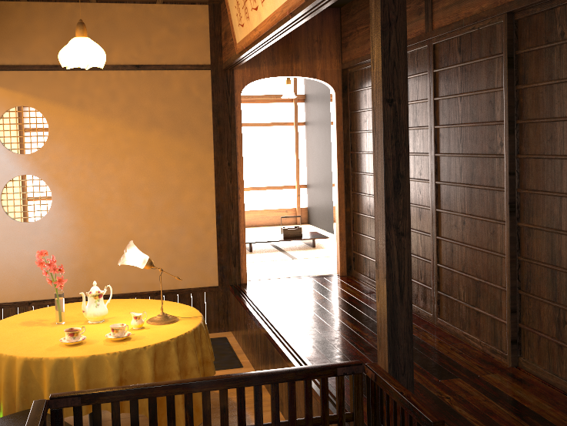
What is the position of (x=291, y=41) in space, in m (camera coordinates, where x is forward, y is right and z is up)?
(6.36, 0.07, 1.61)

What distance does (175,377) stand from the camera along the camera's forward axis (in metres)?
3.80

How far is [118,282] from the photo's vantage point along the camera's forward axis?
6196 millimetres

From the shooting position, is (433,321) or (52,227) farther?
(52,227)

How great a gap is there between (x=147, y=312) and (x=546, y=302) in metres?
2.41

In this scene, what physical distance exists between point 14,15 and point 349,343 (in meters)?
3.95

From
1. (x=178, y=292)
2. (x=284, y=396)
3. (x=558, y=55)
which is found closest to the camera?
(x=558, y=55)

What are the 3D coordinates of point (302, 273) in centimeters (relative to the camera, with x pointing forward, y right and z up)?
(691, 19, -60)

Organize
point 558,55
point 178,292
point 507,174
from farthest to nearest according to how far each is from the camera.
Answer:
point 178,292
point 507,174
point 558,55

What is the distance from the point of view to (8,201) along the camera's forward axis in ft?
28.4

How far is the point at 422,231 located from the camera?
5016 millimetres

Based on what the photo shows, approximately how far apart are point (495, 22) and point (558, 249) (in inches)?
52.1

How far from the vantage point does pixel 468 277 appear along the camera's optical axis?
4.36 m

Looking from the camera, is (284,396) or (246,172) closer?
(284,396)

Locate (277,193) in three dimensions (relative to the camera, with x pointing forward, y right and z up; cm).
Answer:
(1514, -14, 43)

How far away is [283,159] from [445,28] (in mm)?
10772

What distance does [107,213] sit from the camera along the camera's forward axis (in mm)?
6112

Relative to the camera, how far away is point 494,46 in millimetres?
3916

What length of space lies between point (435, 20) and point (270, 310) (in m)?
2.51

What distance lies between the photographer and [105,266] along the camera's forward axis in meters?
6.15

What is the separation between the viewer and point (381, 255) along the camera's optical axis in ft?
8.61

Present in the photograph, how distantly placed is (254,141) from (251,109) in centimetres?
71
